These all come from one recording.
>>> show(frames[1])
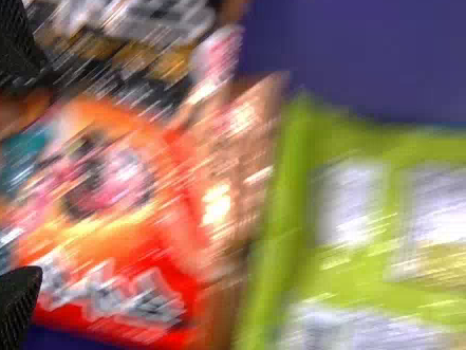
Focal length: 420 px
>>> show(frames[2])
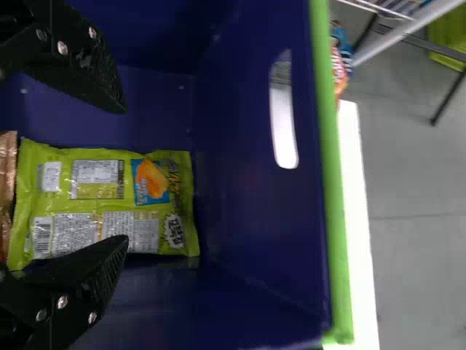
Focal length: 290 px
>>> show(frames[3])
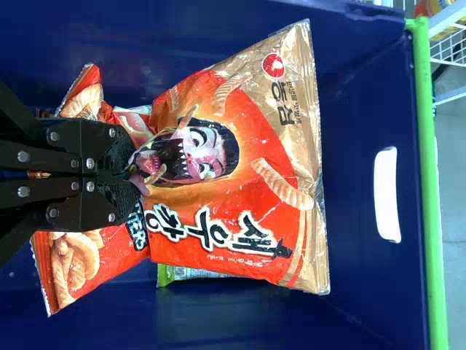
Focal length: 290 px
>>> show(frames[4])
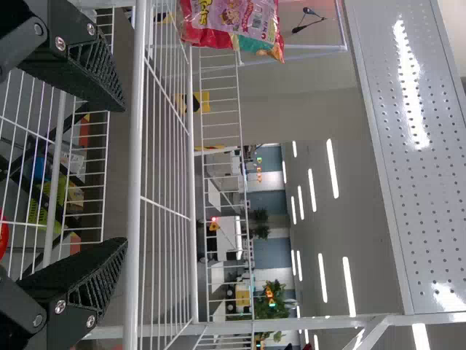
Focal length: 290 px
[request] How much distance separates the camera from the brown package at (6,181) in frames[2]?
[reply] 37.0 cm
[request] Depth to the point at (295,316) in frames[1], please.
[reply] 22.4 cm
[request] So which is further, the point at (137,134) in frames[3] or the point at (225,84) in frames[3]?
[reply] the point at (137,134) in frames[3]
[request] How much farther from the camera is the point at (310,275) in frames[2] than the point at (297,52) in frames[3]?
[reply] 5.0 cm
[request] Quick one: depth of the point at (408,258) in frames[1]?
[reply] 21.7 cm
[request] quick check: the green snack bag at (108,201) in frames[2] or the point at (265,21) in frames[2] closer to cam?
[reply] the point at (265,21) in frames[2]
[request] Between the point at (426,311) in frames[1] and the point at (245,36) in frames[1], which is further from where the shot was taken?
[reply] the point at (245,36) in frames[1]
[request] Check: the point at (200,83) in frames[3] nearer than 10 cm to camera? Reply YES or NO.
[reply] NO
